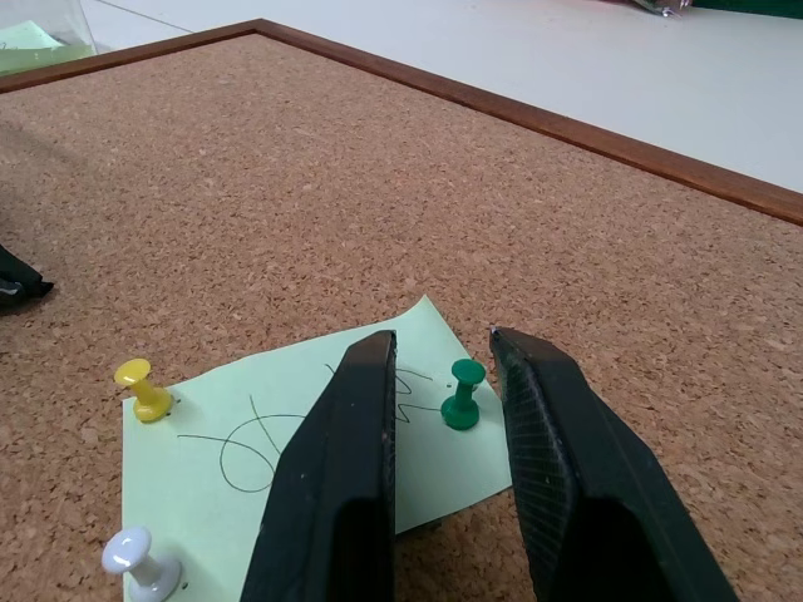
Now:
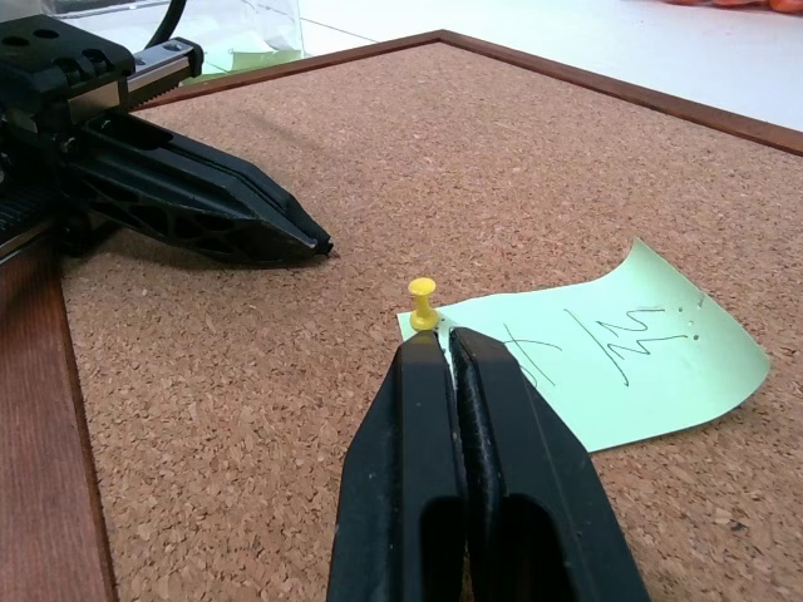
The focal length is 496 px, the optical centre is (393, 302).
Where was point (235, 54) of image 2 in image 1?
[4, 51]
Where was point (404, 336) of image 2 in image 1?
[125, 432]
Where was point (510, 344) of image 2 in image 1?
[251, 423]
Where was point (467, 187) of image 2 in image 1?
[246, 214]
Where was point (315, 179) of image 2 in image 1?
[63, 218]
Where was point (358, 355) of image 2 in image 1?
[57, 469]
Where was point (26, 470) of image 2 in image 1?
out of view
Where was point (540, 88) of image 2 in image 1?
[352, 85]
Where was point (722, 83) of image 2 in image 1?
[539, 72]
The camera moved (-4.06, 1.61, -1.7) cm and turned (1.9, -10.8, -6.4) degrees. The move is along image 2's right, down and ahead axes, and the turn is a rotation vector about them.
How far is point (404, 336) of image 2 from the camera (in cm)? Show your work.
In image 1: (125, 432)
Lens distortion: small
Without the rotation = (125, 432) rotated by (-1.9, 10.8, 6.4) degrees = (222, 415)
Disparity in x = 222 - 404 = -182 px
Pixels from centre = 222 - 393 = -171 px
Depth = (focal length * move right - pixels from centre * move ahead) / disparity = (496 * (-4.06) - (-171) * (-1.7)) / (-182) = (-2013.76 - 290.7) / (-182) = -2304.46 / (-182) = 12.7 cm
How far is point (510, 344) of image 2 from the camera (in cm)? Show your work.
In image 1: (251, 423)
Lens distortion: small
Without the rotation = (251, 423) rotated by (-1.9, 10.8, 6.4) degrees = (334, 425)
Disparity in x = 334 - 510 = -176 px
Pixels from centre = 334 - 393 = -59 px
Depth = (focal length * move right - pixels from centre * move ahead) / disparity = (496 * (-4.06) - (-59) * (-1.7)) / (-176) = (-2013.76 - 100.3) / (-176) = -2114.06 / (-176) = 12.0 cm
